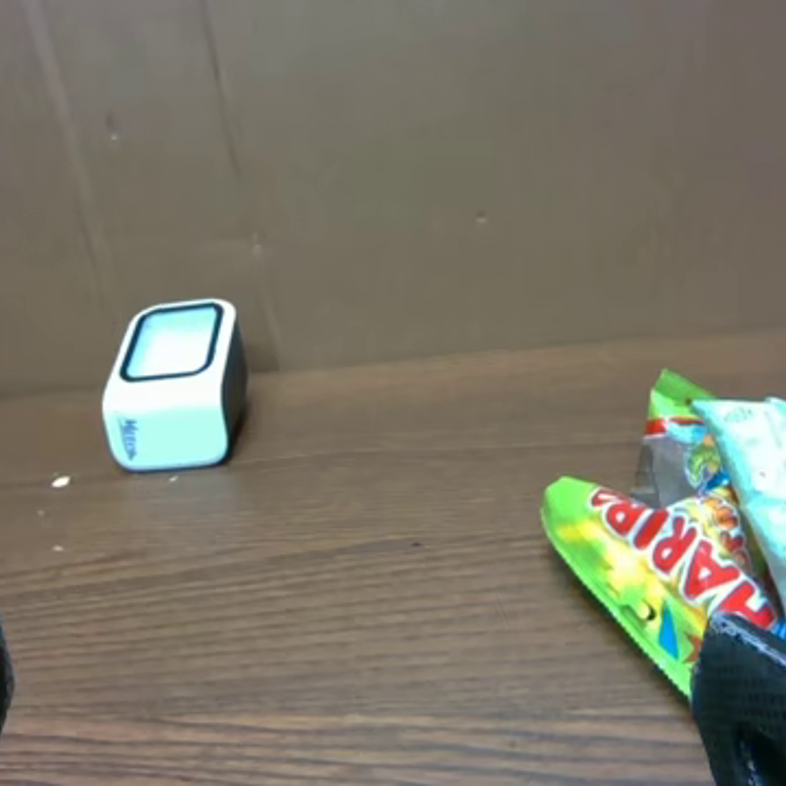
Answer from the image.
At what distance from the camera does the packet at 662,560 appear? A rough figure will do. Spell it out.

twelve inches

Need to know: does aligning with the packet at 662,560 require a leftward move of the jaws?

no

